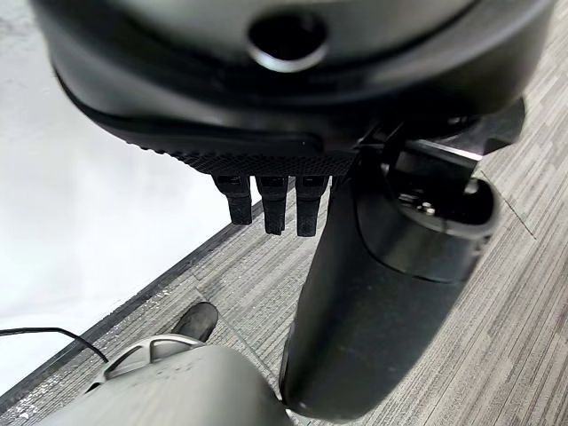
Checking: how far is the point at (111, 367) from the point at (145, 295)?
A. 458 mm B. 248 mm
A.

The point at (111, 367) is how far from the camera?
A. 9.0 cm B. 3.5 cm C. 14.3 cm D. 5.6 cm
C.

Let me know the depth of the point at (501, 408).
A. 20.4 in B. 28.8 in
B.

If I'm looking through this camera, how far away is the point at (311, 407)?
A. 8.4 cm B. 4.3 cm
A.

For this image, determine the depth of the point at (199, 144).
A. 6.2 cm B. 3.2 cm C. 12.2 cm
A.

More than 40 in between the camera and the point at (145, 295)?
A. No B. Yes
A.

